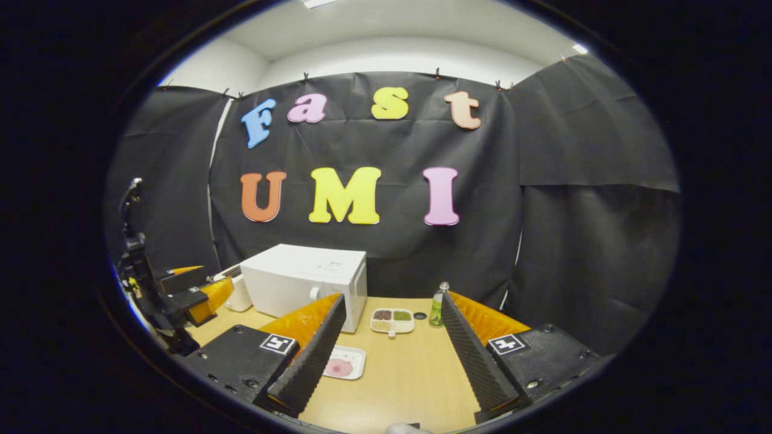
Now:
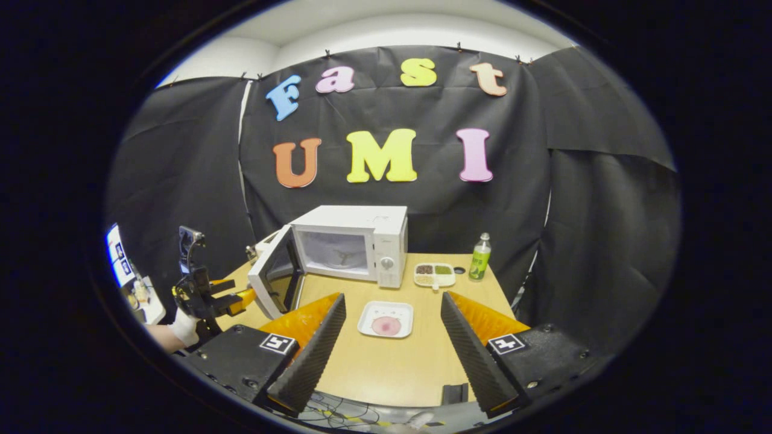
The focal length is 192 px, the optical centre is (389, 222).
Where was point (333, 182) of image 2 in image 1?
[295, 220]
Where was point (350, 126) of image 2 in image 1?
[315, 161]
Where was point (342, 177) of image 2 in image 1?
[304, 216]
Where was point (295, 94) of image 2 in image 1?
[268, 120]
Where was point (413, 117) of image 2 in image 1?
[380, 153]
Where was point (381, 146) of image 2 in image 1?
[344, 185]
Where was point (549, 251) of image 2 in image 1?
[520, 291]
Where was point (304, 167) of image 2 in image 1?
[268, 201]
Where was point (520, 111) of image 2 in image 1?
[493, 145]
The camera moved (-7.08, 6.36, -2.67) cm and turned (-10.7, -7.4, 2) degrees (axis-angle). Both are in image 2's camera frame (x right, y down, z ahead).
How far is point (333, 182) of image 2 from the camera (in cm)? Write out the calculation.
Same point in image 1: (295, 220)
Lens distortion: too large to triangulate
Estimated depth ≈ 98.6 cm
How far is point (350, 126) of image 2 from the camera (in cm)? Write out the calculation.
Same point in image 1: (315, 161)
Lens distortion: too large to triangulate
Estimated depth ≈ 87.6 cm
